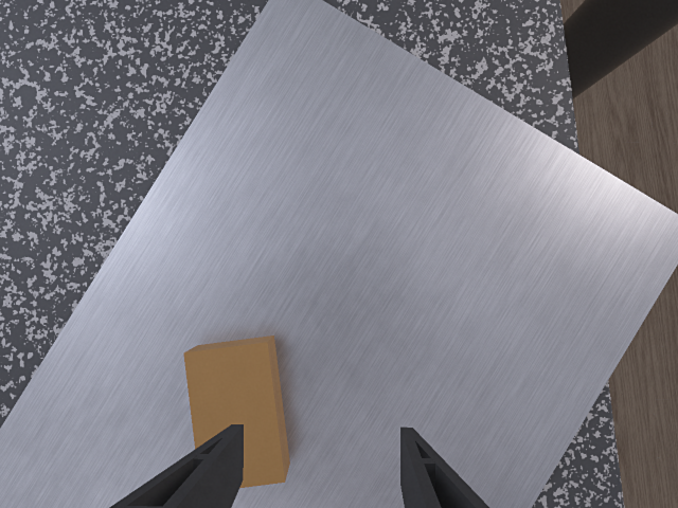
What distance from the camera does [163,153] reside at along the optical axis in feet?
0.83

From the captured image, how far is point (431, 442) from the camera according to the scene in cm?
24.6

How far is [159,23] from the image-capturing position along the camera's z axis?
0.26m

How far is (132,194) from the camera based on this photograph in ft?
0.83

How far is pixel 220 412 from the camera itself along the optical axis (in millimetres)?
225

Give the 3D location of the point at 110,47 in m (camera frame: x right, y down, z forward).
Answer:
(-0.130, -0.118, 0.255)

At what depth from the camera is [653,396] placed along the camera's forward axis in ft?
3.57

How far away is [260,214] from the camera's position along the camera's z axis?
0.818 feet

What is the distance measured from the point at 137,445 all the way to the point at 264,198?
153 mm

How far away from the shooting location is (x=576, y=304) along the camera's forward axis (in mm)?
247

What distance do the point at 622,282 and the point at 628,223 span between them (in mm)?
33

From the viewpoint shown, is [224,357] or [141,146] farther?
[141,146]

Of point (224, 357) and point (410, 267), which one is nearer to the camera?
point (224, 357)

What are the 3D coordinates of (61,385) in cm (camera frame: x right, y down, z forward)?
(-15.4, 7.3, 24.8)

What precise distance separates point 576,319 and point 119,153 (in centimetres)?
27.2

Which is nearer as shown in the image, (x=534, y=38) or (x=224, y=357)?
(x=224, y=357)

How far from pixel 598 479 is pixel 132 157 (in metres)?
0.32

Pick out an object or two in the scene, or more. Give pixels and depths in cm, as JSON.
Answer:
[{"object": "block", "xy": [241, 398], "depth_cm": 22.5}]
